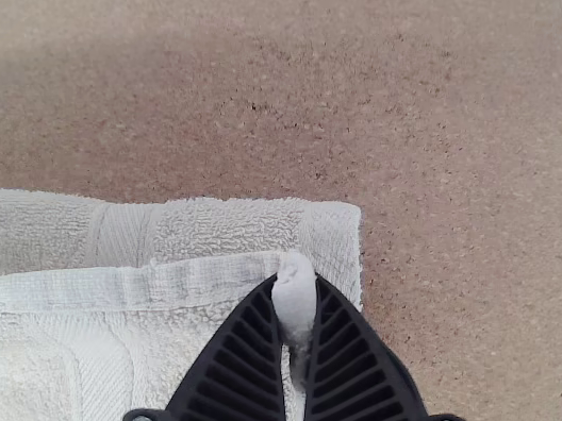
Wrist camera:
Find the distance between the point at (410, 274) and the camera.
=> 203 millimeters
Check: the point at (403, 15) nearer than 500 millimeters to camera? Write 1 for yes and 0 for no.
=> 1
What is the depth value of the point at (376, 279)?
=> 203 millimeters
